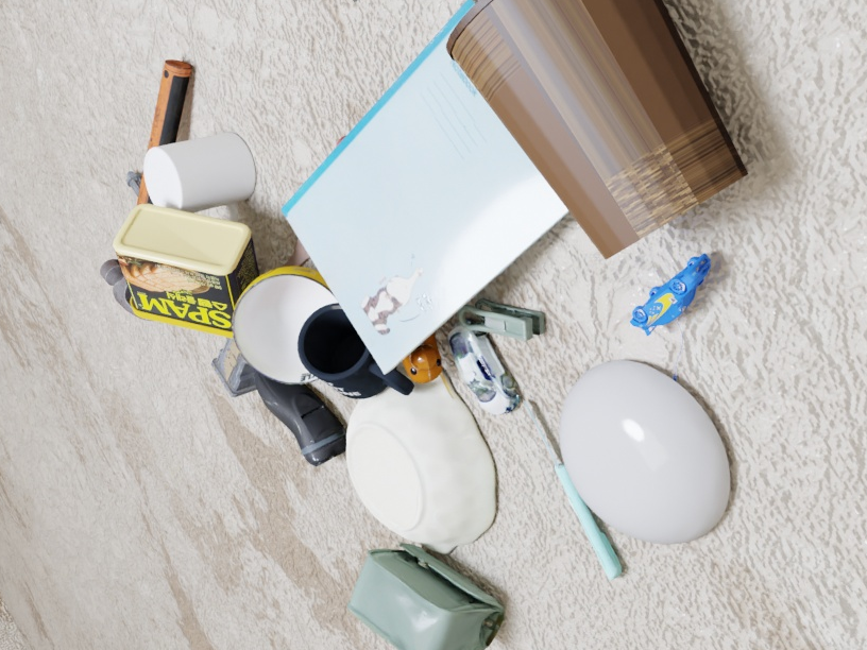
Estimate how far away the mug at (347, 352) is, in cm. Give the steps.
Opposite edges: (321, 307), (405, 394)
Real span parallel to the image plane ≈ 11.0 cm
Apparent span = √((405 − 321)² + (394 − 307)²) = 121 px
Focal length ≈ 970 px
Distance = focal length × real span / apparent span = 970 × 11.0 / 121 = 88.2 cm
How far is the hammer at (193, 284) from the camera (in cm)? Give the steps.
Opposite edges: (131, 172), (254, 389)
Real span parallel to the image plane ≈ 29.7 cm
Apparent span = √((254 − 131)² + (389 − 172)²) = 249 px
Distance = focal length × real span / apparent span = 970 × 29.7 / 249 = 115.7 cm
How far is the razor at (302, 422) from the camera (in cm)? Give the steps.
Opposite edges: (254, 372), (322, 463)
Real span parallel to the image plane ≈ 12.5 cm
Apparent span = √((322 − 254)² + (463 − 372)²) = 114 px
Distance = focal length × real span / apparent span = 970 × 12.5 / 114 = 106.4 cm
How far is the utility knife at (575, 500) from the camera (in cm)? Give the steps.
Opposite edges: (529, 400), (617, 577)
Real span parallel to the image plane ≈ 16.5 cm
Apparent span = √((617 − 529)² + (577 − 400)²) = 198 px
Distance = focal length × real span / apparent span = 970 × 16.5 / 198 = 80.8 cm
